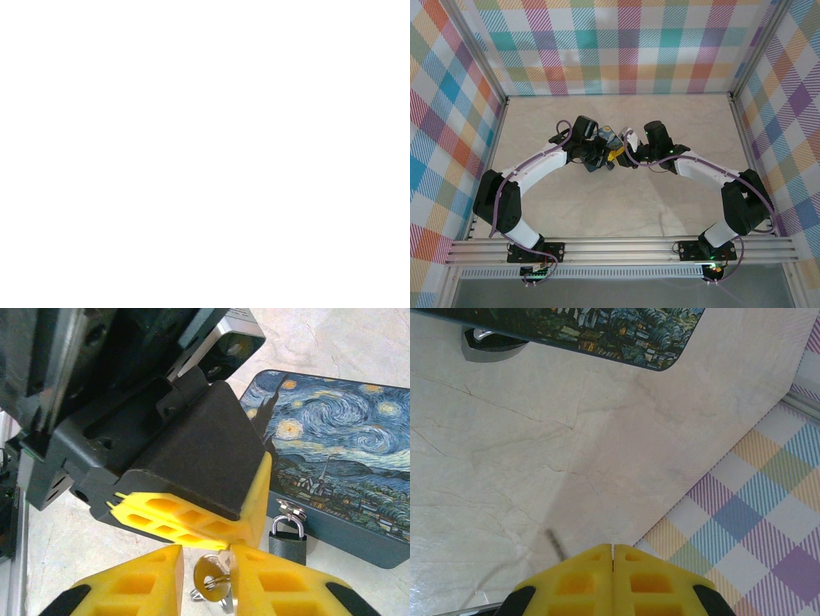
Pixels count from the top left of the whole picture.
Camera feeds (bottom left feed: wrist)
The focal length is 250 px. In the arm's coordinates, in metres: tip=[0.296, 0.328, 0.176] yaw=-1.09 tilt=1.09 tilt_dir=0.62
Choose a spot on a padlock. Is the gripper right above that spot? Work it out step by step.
Padlock: at (288, 544)
Where the gripper would land: (242, 592)
Offset right in the image ≈ 0.036 m
Offset up in the image ≈ 0.041 m
Image right, in the arm's axes = (cos(yaw), sin(yaw)) = (cos(-1.09), sin(-1.09)) = (0.462, -0.887)
Image up, in the arm's axes = (-sin(yaw), cos(yaw)) = (0.887, 0.462)
Move = offset right * image right + offset up * image up = 0.036 * (0.462, -0.887) + 0.041 * (0.887, 0.462) = (0.053, -0.013) m
Target = tip + move = (0.296, 0.328) + (0.053, -0.013) = (0.349, 0.315) m
Distance to move = sqrt(0.053^2 + (-0.013)^2) = 0.055 m
Lined up (within 0.02 m)? 0.055 >= 0.02, so no
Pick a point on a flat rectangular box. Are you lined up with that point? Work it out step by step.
Flat rectangular box: at (333, 450)
Where the gripper would land: (242, 592)
Offset right in the image ≈ 0.081 m
Offset up in the image ≈ 0.095 m
Image right, in the arm's axes = (cos(yaw), sin(yaw)) = (cos(-1.09), sin(-1.09)) = (0.462, -0.887)
Image up, in the arm's axes = (-sin(yaw), cos(yaw)) = (0.887, 0.462)
Move = offset right * image right + offset up * image up = 0.081 * (0.462, -0.887) + 0.095 * (0.887, 0.462) = (0.122, -0.028) m
Target = tip + move = (0.296, 0.328) + (0.122, -0.028) = (0.418, 0.300) m
Distance to move = sqrt(0.122^2 + (-0.028)^2) = 0.125 m
Lined up (within 0.02 m)? 0.125 >= 0.02, so no
